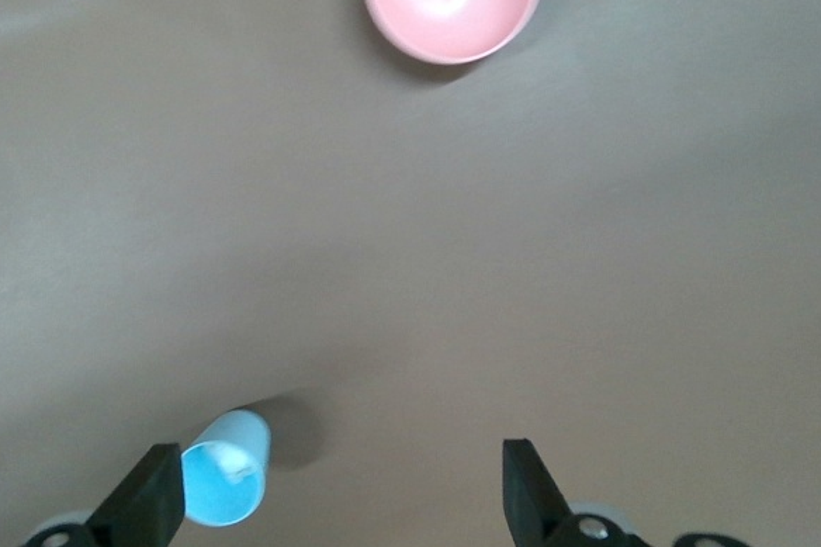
pre-approach TCP alignment for the blue cup near (224, 466) (m; positive means right and up): [-0.124, -0.165]
the blue cup near (224, 466) axial distance ahead of gripper (m): 0.294
